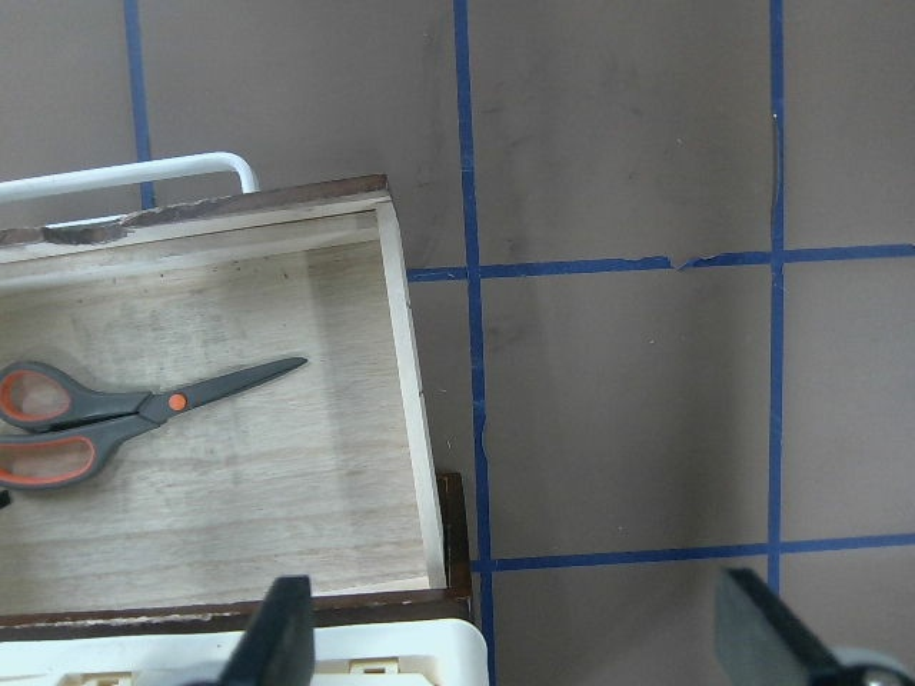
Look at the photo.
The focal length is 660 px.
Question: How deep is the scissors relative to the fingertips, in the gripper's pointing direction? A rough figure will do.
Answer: 24 cm

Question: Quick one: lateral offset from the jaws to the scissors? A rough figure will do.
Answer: left by 24 cm

